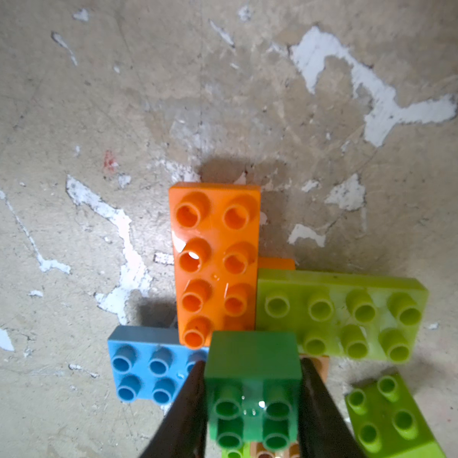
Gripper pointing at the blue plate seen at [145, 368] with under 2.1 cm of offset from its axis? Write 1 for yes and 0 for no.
0
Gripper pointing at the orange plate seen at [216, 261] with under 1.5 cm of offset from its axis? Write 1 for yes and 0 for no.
0
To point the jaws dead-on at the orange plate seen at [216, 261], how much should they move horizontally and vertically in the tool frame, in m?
left 0.013 m, up 0.035 m
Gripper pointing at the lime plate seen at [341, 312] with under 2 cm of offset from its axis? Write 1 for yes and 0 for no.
0
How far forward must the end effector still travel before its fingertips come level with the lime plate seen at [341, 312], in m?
0.013 m
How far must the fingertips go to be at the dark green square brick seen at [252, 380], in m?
0.014 m
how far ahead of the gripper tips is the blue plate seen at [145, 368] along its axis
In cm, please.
1.4 cm
